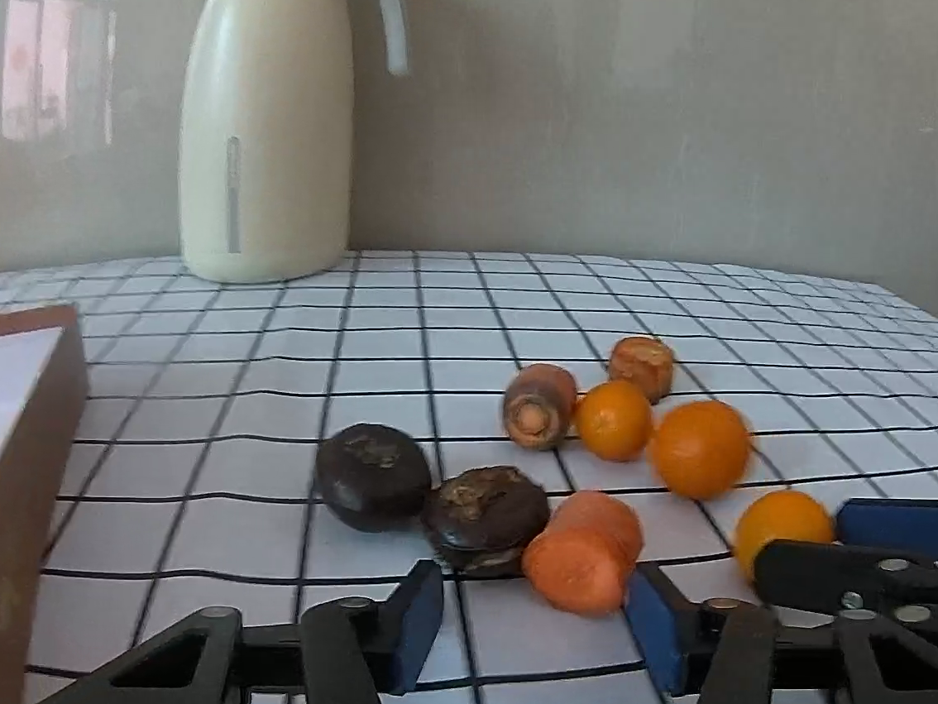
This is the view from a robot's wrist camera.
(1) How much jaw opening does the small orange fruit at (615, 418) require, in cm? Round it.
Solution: 3 cm.
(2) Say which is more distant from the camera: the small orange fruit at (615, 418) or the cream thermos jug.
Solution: The cream thermos jug.
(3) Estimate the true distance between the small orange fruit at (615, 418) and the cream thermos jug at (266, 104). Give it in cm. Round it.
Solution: 31 cm.
